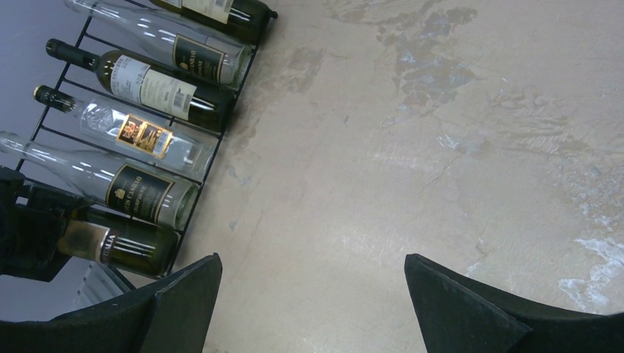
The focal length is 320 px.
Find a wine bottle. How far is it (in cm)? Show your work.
Pixel: (115, 124)
Edges: (114, 145), (130, 107)
Apparent span = sqrt((130 - 114)**2 + (145 - 107)**2) = 41 px
Physical span ~ 6.4 cm
Distance = focal length * physical span / apparent span = 320 * 6.4 / 41 = 50.0 cm
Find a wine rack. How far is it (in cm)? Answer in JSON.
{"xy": [40, 128], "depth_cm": 51.4}
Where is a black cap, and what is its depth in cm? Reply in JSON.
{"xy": [63, 51], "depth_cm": 49.9}
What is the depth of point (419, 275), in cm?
12.8
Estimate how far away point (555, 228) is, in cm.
26.8
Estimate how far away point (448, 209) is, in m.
0.32
